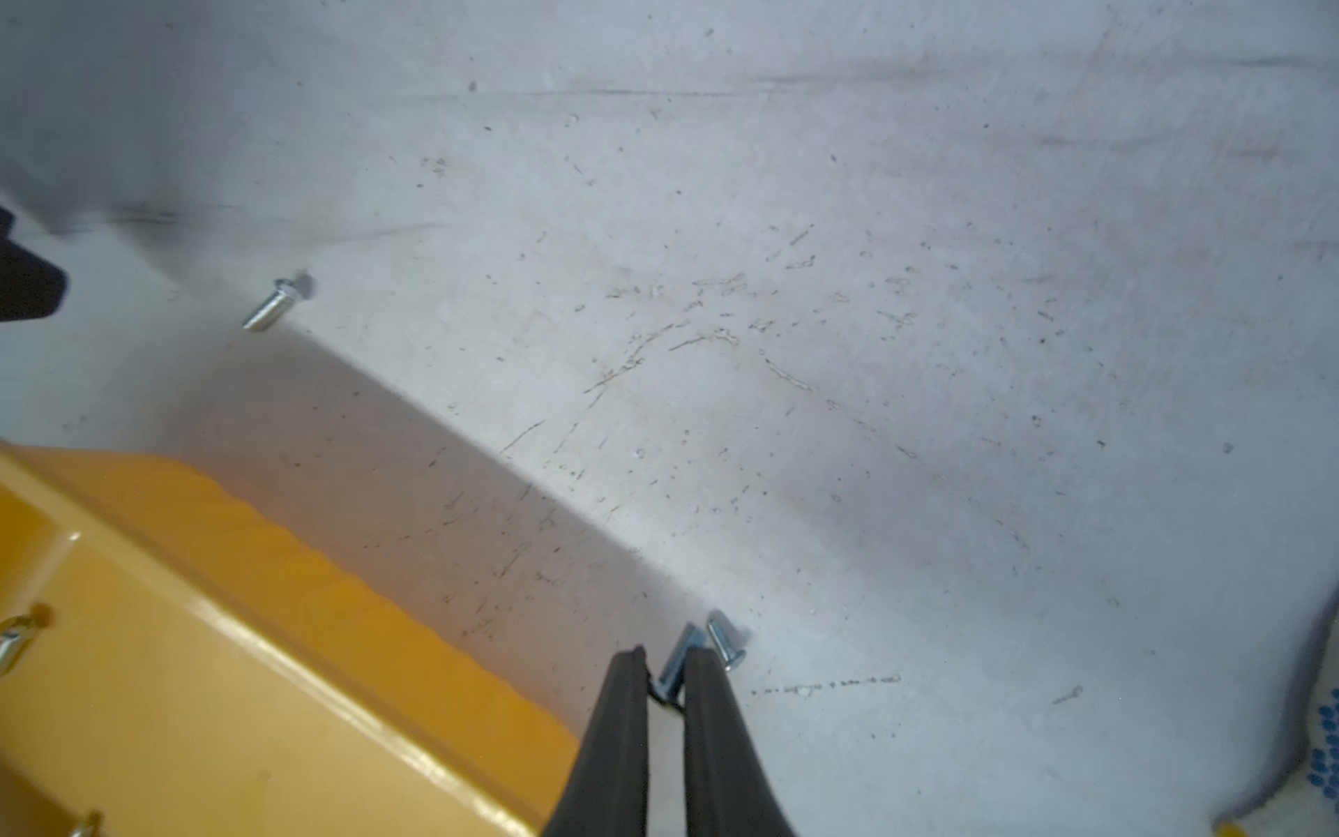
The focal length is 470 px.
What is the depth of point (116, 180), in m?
0.188
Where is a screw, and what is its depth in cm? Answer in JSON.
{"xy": [286, 294], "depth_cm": 18.1}
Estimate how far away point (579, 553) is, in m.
0.177
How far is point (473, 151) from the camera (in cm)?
18.8
